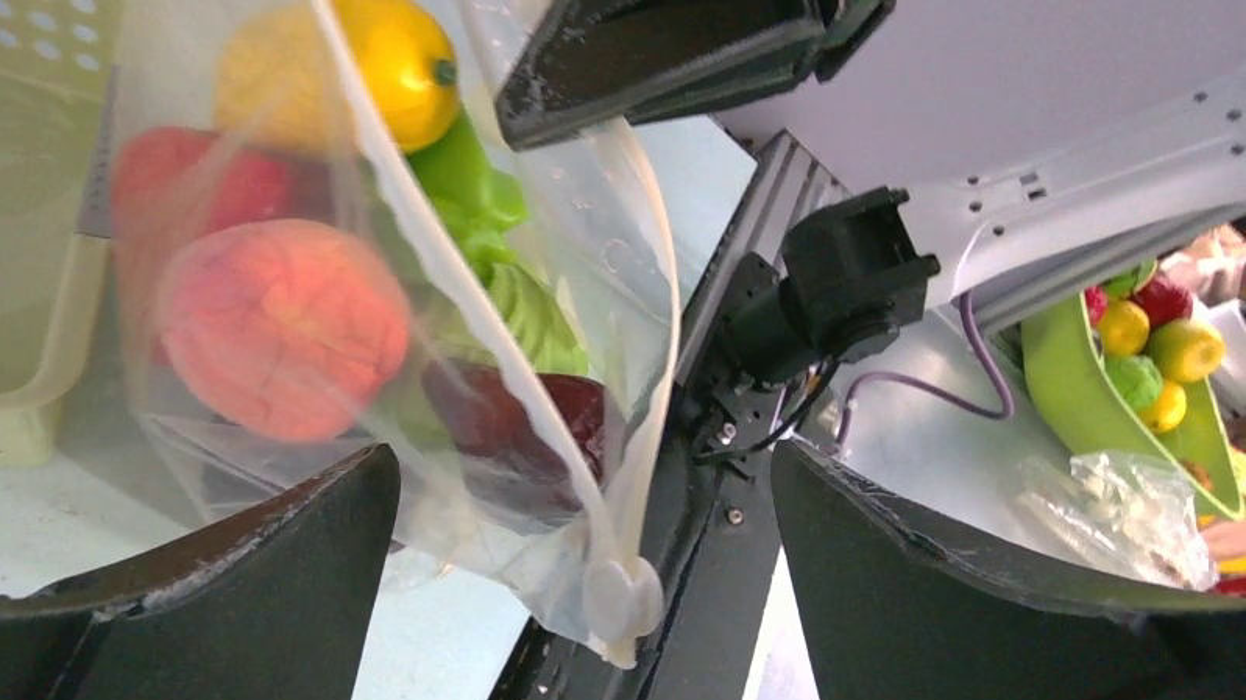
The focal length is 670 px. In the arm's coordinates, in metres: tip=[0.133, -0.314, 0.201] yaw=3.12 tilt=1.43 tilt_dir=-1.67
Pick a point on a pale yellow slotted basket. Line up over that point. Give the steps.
Pale yellow slotted basket: at (17, 53)
Spot straight below the gripper: (364, 613)
Error right in the picture ≈ -0.198 m
Error up in the picture ≈ 0.217 m
Picture right, in the arm's axes = (cos(yaw), sin(yaw)) = (cos(3.12), sin(3.12)) = (-1.000, 0.022)
Picture up, in the arm's axes = (-sin(yaw), cos(yaw)) = (-0.022, -1.000)
Move = error right · picture right + error up · picture up = -0.198 · (-1.000, 0.022) + 0.217 · (-0.022, -1.000) = (0.193, -0.221) m
Target = tip + move = (0.133, -0.314) + (0.193, -0.221) = (0.326, -0.535) m
Length of the move = √(0.193² + (-0.221)²) = 0.293 m
Lined up to begin with (within 0.02 m)? 0.293 ≥ 0.02, so no
